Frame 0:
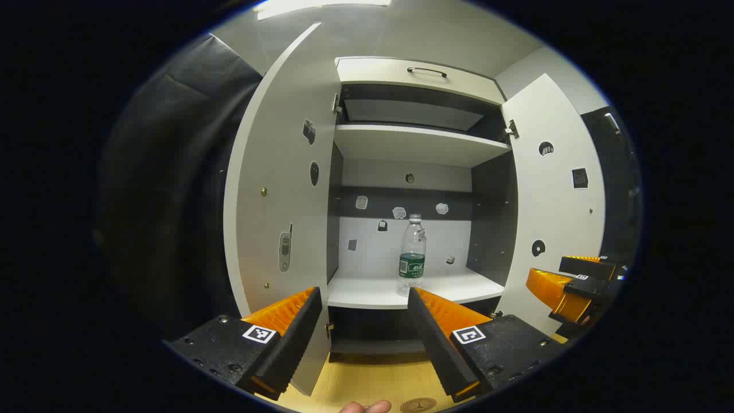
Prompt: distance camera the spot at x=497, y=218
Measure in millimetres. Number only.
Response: 452

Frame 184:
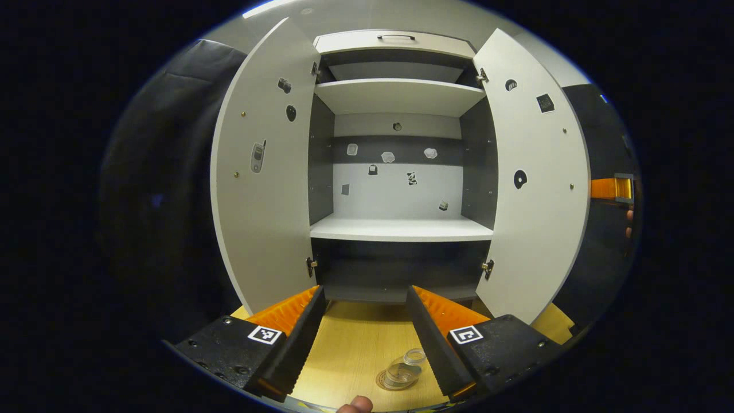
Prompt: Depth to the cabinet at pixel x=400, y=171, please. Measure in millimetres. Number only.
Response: 639

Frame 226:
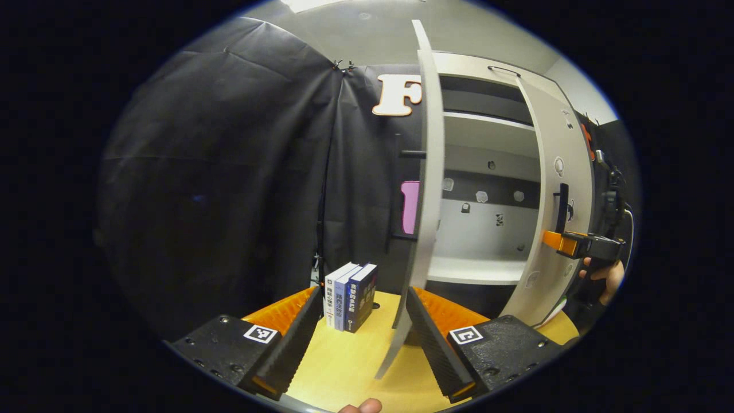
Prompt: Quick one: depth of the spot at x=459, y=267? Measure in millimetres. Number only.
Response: 438

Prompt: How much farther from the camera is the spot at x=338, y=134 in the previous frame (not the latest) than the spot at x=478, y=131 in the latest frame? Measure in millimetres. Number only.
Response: 214

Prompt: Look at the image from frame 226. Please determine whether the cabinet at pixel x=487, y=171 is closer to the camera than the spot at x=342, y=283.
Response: no

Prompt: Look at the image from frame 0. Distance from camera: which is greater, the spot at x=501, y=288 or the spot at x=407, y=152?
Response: spot at x=407, y=152

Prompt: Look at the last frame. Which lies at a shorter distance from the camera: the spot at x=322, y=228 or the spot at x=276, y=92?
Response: spot at x=276, y=92

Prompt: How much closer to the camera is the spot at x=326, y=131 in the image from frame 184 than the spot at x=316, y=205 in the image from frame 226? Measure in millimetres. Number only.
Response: 115

